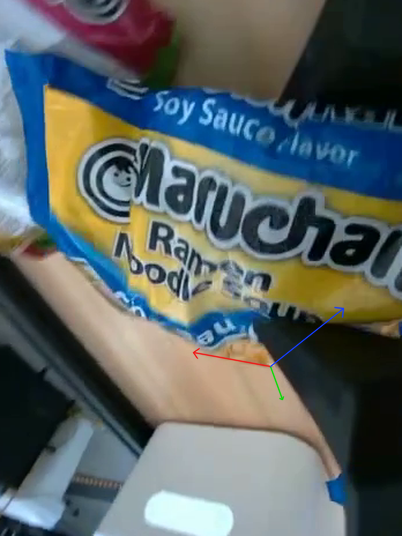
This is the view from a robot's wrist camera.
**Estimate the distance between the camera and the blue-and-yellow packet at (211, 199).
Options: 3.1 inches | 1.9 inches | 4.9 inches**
3.1 inches

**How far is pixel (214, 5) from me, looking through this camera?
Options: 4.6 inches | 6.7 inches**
4.6 inches

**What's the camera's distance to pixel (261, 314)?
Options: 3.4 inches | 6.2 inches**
3.4 inches

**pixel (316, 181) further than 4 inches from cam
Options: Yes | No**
No

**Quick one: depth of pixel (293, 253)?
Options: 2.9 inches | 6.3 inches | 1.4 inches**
2.9 inches

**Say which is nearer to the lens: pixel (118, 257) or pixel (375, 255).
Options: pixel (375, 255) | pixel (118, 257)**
pixel (375, 255)

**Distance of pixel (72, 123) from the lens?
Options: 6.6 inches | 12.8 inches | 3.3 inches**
3.3 inches

